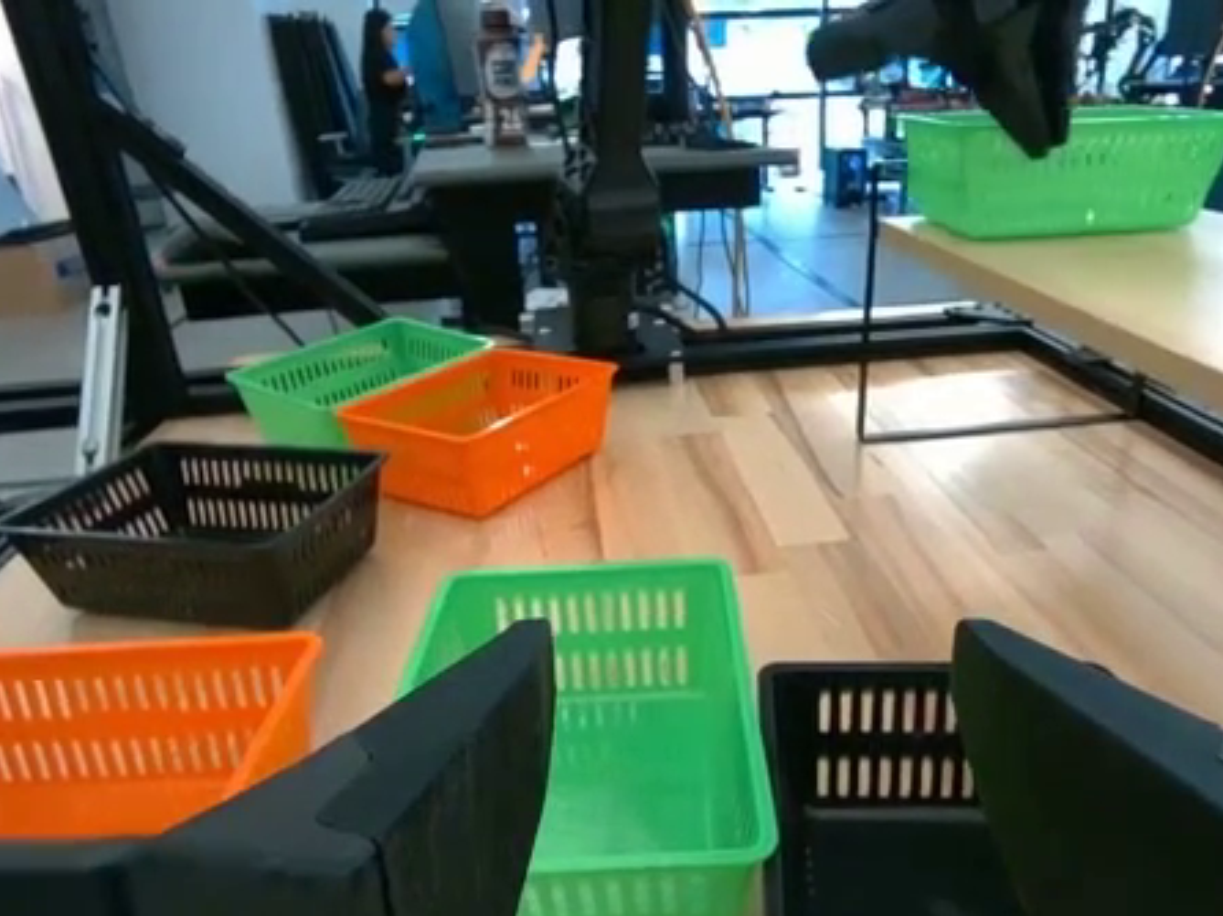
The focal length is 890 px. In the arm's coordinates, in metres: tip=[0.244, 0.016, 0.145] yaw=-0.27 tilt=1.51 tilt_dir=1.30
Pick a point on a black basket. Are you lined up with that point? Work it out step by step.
Black basket: at (867, 741)
Spot straight below the gripper: below the image
Error right in the image ≈ 0.045 m
Error up in the image ≈ 0.141 m
Image right, in the arm's axes = (cos(yaw), sin(yaw)) = (cos(-0.27), sin(-0.27)) = (0.964, -0.267)
Image up, in the arm's axes = (-sin(yaw), cos(yaw)) = (0.267, 0.964)
Move = error right × image right + error up × image up = 0.045 × (0.964, -0.267) + 0.141 × (0.267, 0.964) = (0.081, 0.124) m
Target = tip + move = (0.244, 0.016) + (0.081, 0.124) = (0.325, 0.140) m
Distance to move = √(0.081² + 0.124²) = 0.148 m
Lined up (within 0.02 m)? 0.148 ≥ 0.02, so no
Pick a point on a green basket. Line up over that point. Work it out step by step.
Green basket: at (607, 717)
Spot straight below the gripper: below the image
Error right in the image ≈ -0.046 m
Error up in the image ≈ 0.194 m
Image right, in the arm's axes = (cos(yaw), sin(yaw)) = (cos(-0.27), sin(-0.27)) = (0.964, -0.267)
Image up, in the arm's axes = (-sin(yaw), cos(yaw)) = (0.267, 0.964)
Move = error right × image right + error up × image up = -0.046 × (0.964, -0.267) + 0.194 × (0.267, 0.964) = (0.007, 0.199) m
Target = tip + move = (0.244, 0.016) + (0.007, 0.199) = (0.251, 0.215) m
Distance to move = √(0.007² + 0.199²) = 0.199 m
Lined up already (within 0.02 m)? 0.199 ≥ 0.02, so no
